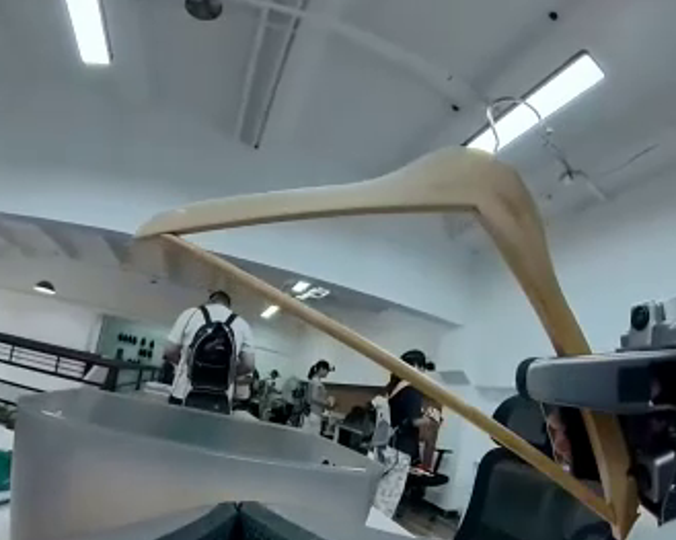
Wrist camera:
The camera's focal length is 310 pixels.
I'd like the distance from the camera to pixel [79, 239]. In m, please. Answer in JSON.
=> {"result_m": 3.98}
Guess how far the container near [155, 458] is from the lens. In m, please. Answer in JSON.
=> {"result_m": 0.18}
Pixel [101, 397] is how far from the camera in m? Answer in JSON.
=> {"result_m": 0.33}
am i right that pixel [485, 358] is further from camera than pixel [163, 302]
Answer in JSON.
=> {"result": false}
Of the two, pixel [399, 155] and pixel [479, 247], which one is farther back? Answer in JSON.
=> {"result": "pixel [479, 247]"}
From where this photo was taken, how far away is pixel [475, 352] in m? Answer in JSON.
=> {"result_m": 4.04}
